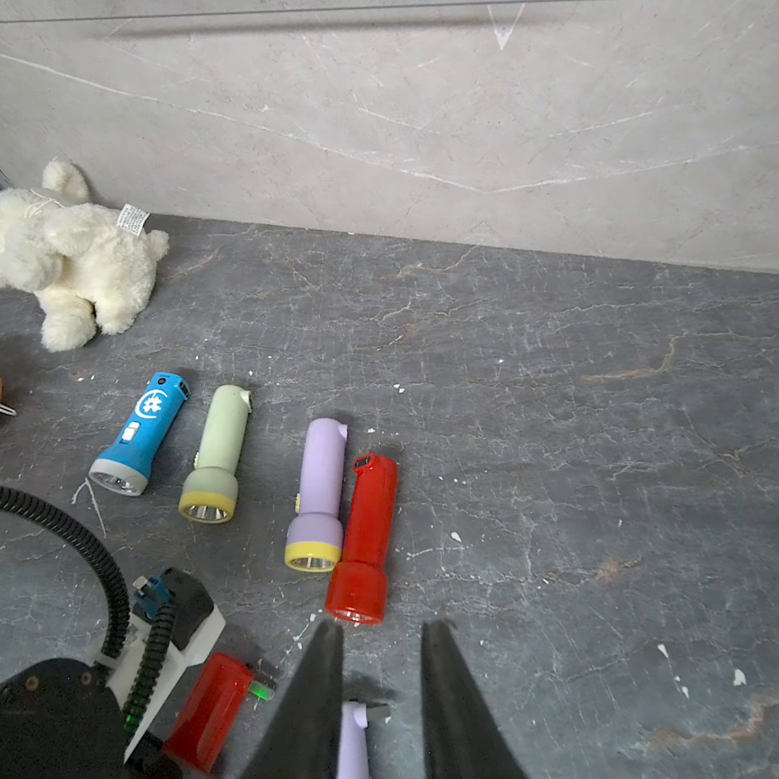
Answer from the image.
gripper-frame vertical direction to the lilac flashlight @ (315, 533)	Down.
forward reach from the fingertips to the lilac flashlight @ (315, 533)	19.5 centimeters.
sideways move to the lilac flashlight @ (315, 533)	Left by 5.7 centimeters.
